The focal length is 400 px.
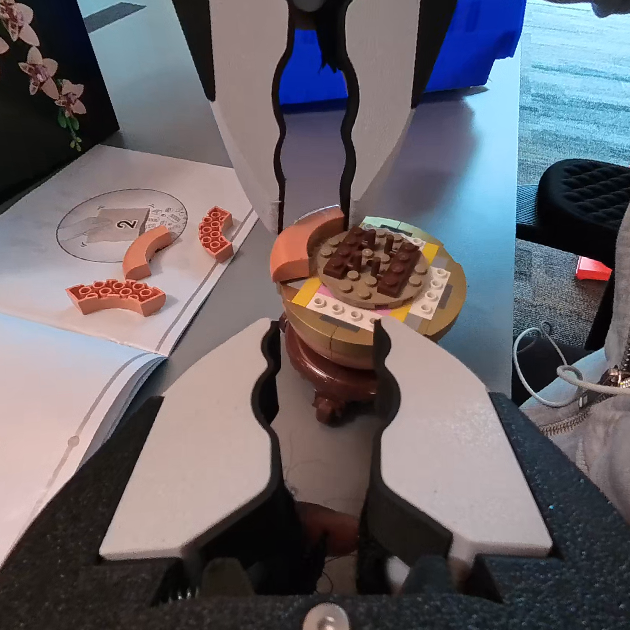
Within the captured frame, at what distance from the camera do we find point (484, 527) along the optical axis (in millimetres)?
61

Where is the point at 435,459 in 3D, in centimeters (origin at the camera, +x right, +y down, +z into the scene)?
(2.3, 2.8, 7.4)

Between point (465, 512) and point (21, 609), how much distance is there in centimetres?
6.7

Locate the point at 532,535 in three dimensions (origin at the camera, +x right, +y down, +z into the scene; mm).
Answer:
(35, 35, 59)

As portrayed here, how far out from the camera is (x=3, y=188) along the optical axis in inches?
12.50

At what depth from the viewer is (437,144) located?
1.314ft

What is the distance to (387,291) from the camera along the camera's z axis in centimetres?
16.2

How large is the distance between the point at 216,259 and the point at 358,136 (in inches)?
5.51

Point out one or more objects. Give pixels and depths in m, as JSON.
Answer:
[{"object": "round lego pot model", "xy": [371, 280], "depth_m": 0.166}, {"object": "salmon curved brick", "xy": [296, 246], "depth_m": 0.173}, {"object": "blue bin", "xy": [470, 41], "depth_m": 0.422}, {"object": "open instruction booklet", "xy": [3, 244], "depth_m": 0.283}]

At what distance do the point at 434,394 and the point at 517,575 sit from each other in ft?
0.133

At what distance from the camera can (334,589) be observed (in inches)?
5.81

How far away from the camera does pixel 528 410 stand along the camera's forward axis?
22.1 cm

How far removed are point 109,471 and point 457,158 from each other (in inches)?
15.37

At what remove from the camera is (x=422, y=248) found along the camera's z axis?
0.189 metres

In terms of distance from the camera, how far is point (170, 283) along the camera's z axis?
262mm
